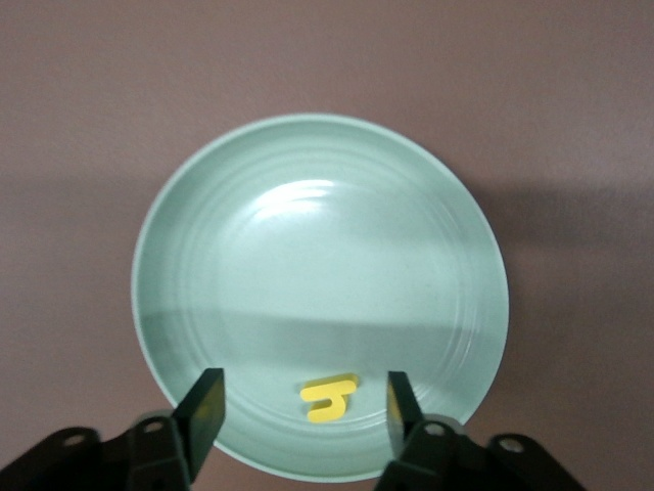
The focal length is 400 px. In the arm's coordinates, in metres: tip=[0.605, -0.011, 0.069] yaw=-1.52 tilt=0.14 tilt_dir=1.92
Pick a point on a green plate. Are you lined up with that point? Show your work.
Green plate: pixel (307, 256)
Spot straight below the gripper: (328, 341)
Error right in the picture ≈ -0.011 m
Error up in the picture ≈ 0.050 m
Picture right, in the arm's axes = (cos(yaw), sin(yaw)) = (cos(-1.52), sin(-1.52)) = (0.051, -0.999)
Picture up, in the arm's axes = (-sin(yaw), cos(yaw)) = (0.999, 0.051)
Move = error right × picture right + error up × picture up = -0.011 × (0.051, -0.999) + 0.050 × (0.999, 0.051) = (0.049, 0.014) m
Target = tip + move = (0.605, -0.011) + (0.049, 0.014) = (0.654, 0.003) m
Distance to move = √(0.049² + 0.014²) = 0.051 m
Lined up (within 0.02 m)? 0.051 ≥ 0.02, so no
